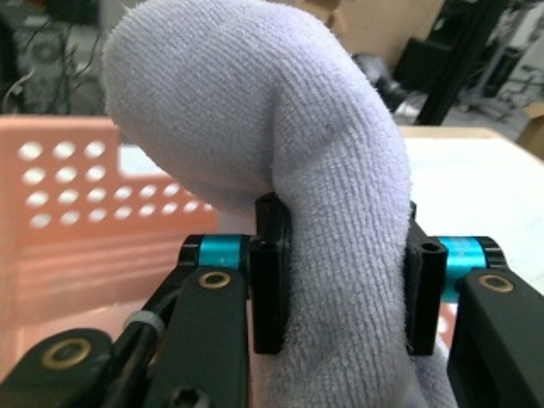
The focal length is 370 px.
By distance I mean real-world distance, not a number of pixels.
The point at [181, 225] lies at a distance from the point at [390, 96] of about 2.4 m.
